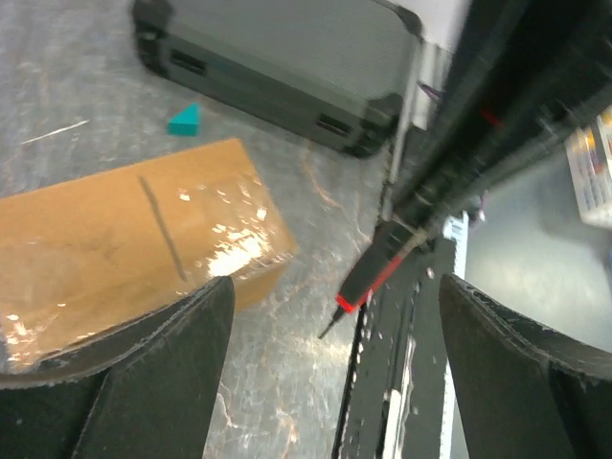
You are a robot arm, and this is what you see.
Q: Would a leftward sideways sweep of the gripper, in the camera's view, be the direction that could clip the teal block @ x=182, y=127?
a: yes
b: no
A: a
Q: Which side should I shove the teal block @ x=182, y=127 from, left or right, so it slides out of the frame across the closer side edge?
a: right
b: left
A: a
